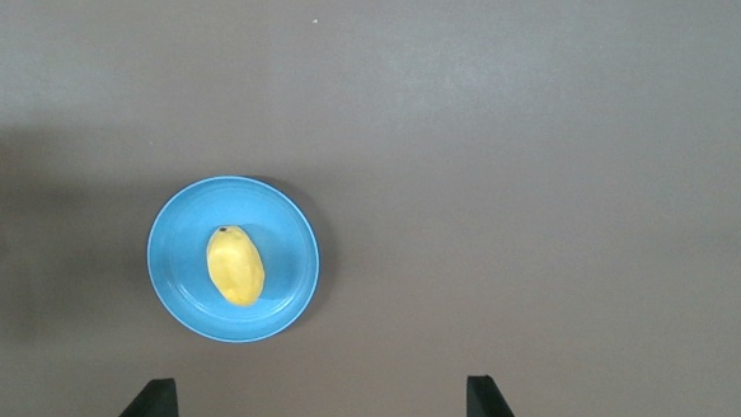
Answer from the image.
Is the gripper going to be short of the plate seen at (212, 204) even after moving 0.31 meters in the direction it points?
Answer:
yep
Measure the sideways offset of the plate seen at (212, 204) from the jaws. (Unit: m)
Answer:
0.148 left
What's the tool-frame vertical offset between the gripper's line and the plate seen at (212, 204)? (Unit: m)
Answer:
0.016 up
